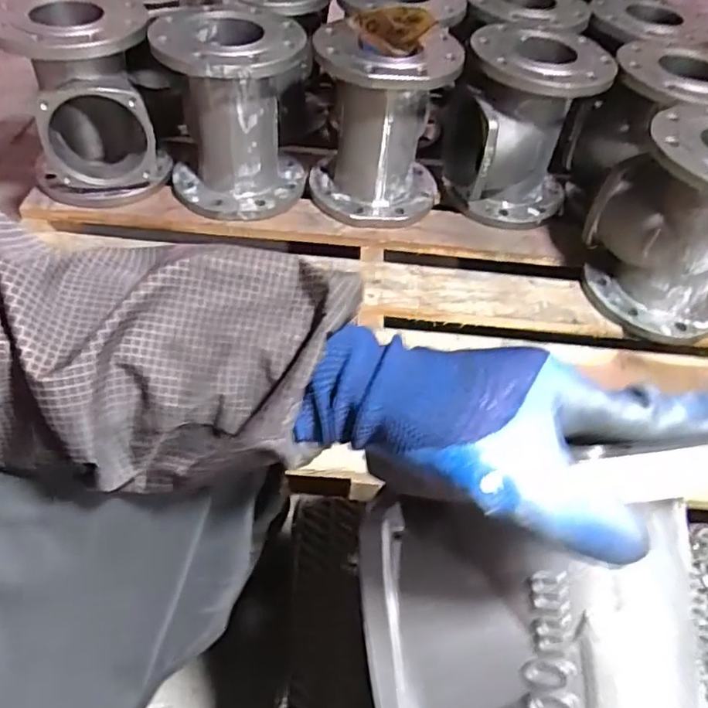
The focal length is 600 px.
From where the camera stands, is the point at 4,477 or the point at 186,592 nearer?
the point at 4,477

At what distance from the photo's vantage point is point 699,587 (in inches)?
21.58

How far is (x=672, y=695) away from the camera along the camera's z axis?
0.960 ft

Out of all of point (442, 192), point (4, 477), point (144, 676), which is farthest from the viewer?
point (442, 192)

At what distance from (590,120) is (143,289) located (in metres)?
0.930

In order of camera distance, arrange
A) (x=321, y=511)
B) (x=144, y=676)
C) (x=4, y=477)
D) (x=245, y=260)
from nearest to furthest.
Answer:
1. (x=245, y=260)
2. (x=4, y=477)
3. (x=144, y=676)
4. (x=321, y=511)

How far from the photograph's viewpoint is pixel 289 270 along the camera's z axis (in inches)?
10.59

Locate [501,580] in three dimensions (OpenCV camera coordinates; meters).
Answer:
(0.075, 0.116, 0.308)

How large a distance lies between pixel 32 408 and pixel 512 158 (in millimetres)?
835

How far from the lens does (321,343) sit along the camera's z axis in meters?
0.242

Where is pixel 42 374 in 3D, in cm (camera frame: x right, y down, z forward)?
(-11.9, 0.8, 23.0)

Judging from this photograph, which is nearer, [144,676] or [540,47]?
[144,676]

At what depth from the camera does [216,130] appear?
0.900 metres

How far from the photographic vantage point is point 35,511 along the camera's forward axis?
293mm

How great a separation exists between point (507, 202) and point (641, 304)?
0.921 feet

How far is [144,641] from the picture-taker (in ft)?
1.055

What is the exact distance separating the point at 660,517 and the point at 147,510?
0.845 feet

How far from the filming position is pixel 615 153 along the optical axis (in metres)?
0.939

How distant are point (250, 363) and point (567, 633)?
0.200m

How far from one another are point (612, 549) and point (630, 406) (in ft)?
0.200

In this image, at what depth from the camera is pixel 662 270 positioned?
32.37 inches

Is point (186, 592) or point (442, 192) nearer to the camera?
point (186, 592)

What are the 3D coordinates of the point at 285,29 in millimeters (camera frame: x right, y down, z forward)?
(-100, -474, 880)
